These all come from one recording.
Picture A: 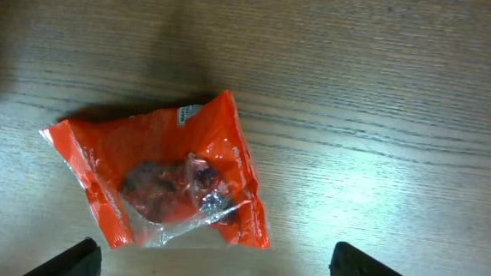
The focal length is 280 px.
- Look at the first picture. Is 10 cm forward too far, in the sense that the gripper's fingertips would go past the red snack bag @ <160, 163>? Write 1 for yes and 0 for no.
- 1
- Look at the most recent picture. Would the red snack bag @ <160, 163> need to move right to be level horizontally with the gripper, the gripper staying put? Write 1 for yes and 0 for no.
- 1
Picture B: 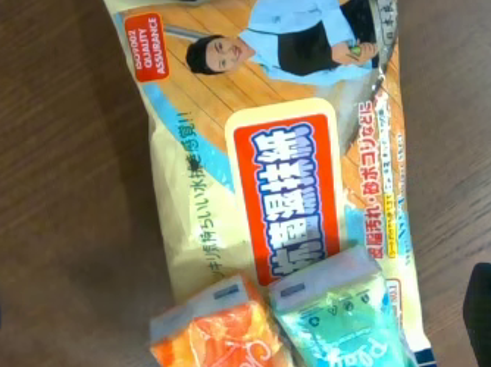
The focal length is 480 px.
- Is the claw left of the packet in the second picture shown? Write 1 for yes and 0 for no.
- 1
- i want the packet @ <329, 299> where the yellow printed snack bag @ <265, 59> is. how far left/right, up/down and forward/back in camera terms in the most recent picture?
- 2.9 cm to the left, 10.6 cm up, 0.6 cm back
